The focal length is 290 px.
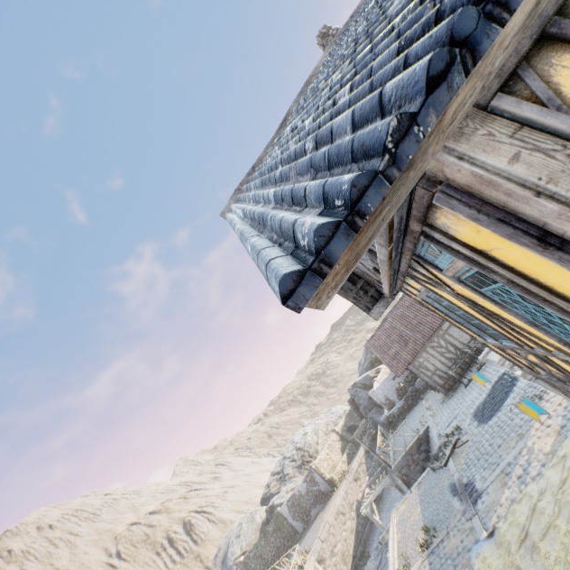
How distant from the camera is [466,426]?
45.3 ft

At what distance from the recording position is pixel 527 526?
128 inches

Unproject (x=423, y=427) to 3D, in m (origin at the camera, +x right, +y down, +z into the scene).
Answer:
(9.09, 9.31, 19.01)

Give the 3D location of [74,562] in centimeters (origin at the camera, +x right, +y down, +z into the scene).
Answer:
(-4255, 5594, 5820)

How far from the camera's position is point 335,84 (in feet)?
8.02

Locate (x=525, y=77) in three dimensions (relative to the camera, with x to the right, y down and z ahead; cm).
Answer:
(111, -96, 133)

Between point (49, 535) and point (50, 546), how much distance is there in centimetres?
477

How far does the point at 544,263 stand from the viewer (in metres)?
1.65

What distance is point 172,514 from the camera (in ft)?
205

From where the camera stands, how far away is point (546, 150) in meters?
1.27

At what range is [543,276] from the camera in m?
1.79

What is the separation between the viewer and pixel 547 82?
1.30m

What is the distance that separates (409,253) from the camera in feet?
10.3

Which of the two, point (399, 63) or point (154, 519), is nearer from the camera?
point (399, 63)

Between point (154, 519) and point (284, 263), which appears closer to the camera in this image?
point (284, 263)

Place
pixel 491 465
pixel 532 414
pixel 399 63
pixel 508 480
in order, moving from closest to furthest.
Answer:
pixel 399 63 → pixel 532 414 → pixel 508 480 → pixel 491 465

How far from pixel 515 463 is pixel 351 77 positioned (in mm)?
12333

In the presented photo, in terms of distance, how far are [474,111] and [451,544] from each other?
1300 cm

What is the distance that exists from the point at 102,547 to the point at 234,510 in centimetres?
3085

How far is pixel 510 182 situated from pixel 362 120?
2.42 ft

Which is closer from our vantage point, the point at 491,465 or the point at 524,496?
the point at 524,496

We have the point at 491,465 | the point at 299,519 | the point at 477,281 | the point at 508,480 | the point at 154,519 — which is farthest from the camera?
the point at 154,519

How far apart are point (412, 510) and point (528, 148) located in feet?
54.7
